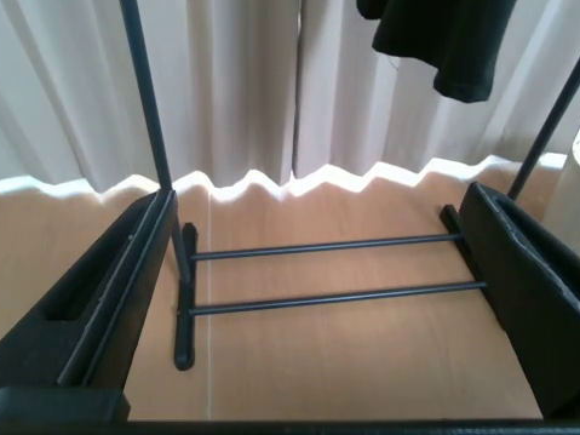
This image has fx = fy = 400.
distance from camera to the spot at (362, 143): 120.9 cm
the spot at (434, 199) observed depth: 126.4 cm
distance camera to the spot at (511, 384): 82.5 cm
the spot at (114, 161) depth from viewpoint: 118.6 cm
the spot at (228, 265) z-depth: 103.6 cm
range to the spot at (575, 53): 111.8 cm
real distance the spot at (228, 265) to the spot at (114, 161): 49.1 cm
depth reading for the spot at (444, 292): 98.6 cm
